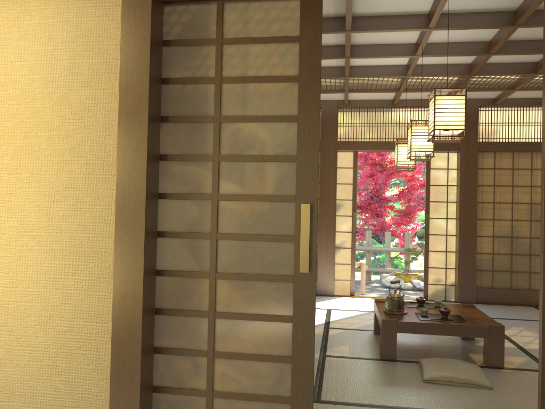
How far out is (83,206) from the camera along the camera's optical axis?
2134mm

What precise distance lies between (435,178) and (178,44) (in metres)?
5.76

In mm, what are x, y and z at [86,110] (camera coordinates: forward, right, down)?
(2142, -844, -426)

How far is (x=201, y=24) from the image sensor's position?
2.21 metres

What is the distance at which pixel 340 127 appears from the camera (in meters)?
7.29

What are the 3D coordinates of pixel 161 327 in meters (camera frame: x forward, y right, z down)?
(2.20, -0.52, 0.57)

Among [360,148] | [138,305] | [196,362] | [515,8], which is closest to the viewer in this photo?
[138,305]

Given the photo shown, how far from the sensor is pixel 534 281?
6832 millimetres

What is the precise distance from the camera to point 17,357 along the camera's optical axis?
2167 mm

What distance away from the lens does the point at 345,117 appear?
728 centimetres

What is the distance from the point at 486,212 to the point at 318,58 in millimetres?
5718

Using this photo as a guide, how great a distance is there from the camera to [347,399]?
3.17 meters

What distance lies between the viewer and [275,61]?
2150 mm

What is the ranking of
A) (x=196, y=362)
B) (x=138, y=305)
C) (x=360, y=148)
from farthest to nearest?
1. (x=360, y=148)
2. (x=196, y=362)
3. (x=138, y=305)

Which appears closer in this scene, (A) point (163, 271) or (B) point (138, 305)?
(B) point (138, 305)

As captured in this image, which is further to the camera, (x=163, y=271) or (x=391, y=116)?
(x=391, y=116)

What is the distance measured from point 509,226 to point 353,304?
8.51 feet

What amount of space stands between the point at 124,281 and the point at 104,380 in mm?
464

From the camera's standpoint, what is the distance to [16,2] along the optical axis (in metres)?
2.21

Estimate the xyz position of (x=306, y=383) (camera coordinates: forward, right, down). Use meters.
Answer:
(2.09, 0.15, 0.79)

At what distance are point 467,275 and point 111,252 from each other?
6008mm

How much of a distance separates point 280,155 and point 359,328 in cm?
353

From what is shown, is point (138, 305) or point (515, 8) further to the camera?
point (515, 8)
